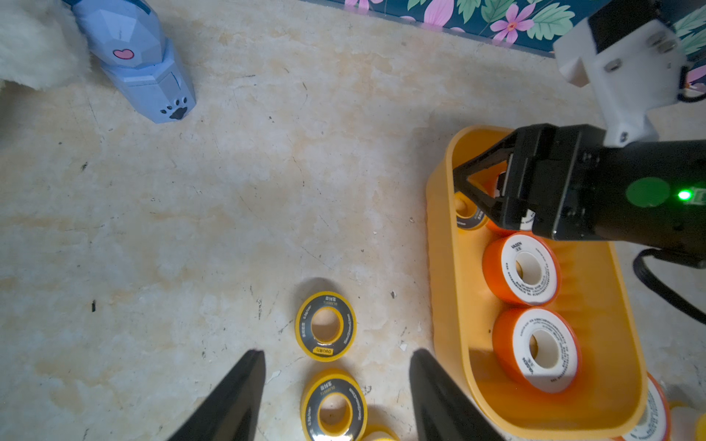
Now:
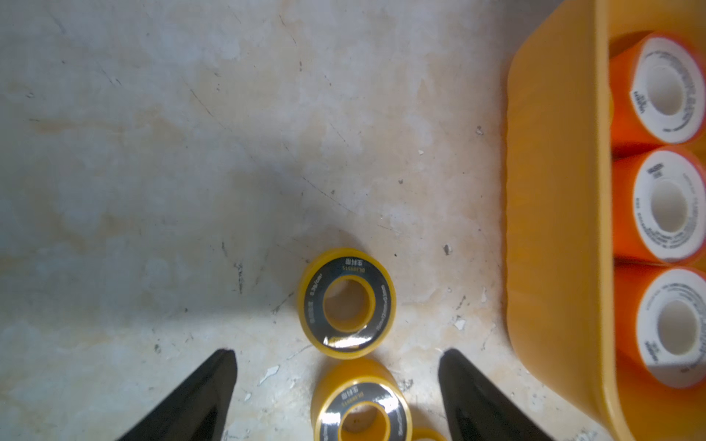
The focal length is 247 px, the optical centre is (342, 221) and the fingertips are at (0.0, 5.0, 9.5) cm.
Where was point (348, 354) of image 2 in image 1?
[326, 358]
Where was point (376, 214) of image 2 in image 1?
[347, 270]
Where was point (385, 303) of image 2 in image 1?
[350, 325]
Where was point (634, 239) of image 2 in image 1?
[507, 289]
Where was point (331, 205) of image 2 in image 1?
[318, 264]
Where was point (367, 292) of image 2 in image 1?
[338, 318]
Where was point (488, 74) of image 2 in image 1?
[416, 187]
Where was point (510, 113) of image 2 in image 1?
[428, 210]
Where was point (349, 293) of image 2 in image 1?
[328, 319]
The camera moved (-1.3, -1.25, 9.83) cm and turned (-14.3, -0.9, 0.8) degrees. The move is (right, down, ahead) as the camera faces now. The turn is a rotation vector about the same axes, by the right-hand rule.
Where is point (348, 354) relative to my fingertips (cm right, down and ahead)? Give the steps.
In image 1: (326, 358)
Lens distortion: small, but non-square pixels can throw off triangulation
Estimated depth ≈ 13.2 cm
Right of the camera ≈ 0.3 cm
Down from the camera ≈ 6.7 cm
Offset = (right, down, depth) − fingertips = (0.3, 6.7, 13.2) − (0.0, 5.0, 9.5) = (0.3, 1.7, 3.7) cm
Between the fingers? no
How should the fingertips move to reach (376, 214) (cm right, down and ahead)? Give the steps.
In image 1: (347, 270)
Lens distortion: small
With the camera's turn undone = (347, 270) rotated by (14.3, 0.9, -0.8) degrees = (351, 208)
Shift in x = 351 − 376 = -25 px
Pixels from centre = 351 − 342 = 9 px
Depth = (focal length × move right − pixels from centre × move ahead) ÷ shift = (247 × (-1.3) − 9 × 9.83) ÷ (-25) = (-321.1 − 88.47) ÷ (-25) = -409.57 ÷ (-25) = 16.4 cm
Right of the camera = (x − centre x) × depth ÷ focal length = (376 − 342) × 16.4 ÷ 247 = 2.3 cm
Down from the camera = (y − centre y) × depth ÷ focal length = (214 − 221) × 16.4 ÷ 247 = -0.5 cm
Offset = (right, down, depth) − fingertips = (2.3, -0.5, 16.4) − (0.0, 5.0, 9.5) = (2.3, -5.5, 6.9) cm
Between the fingers? no
